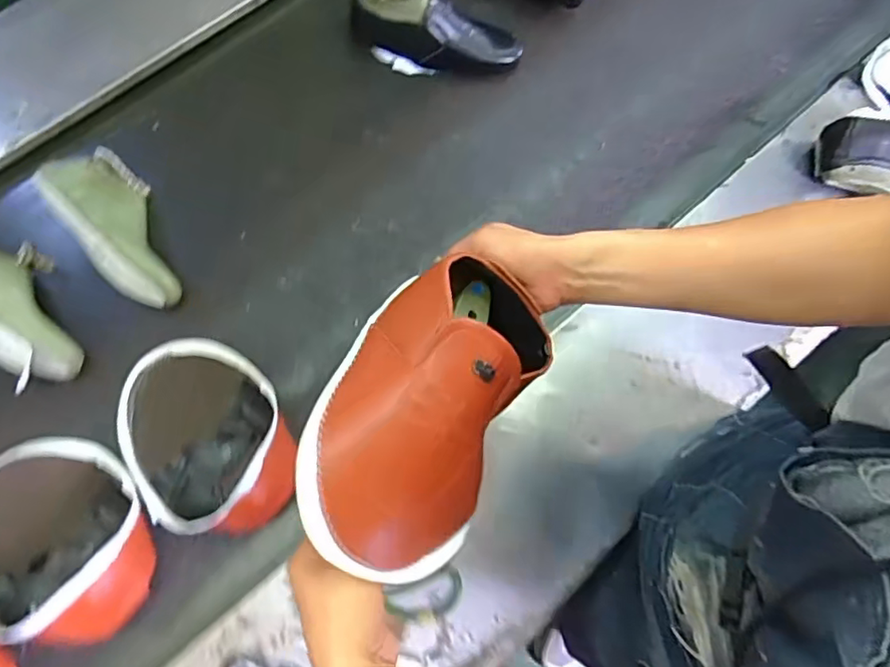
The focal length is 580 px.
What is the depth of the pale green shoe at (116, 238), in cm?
75.7
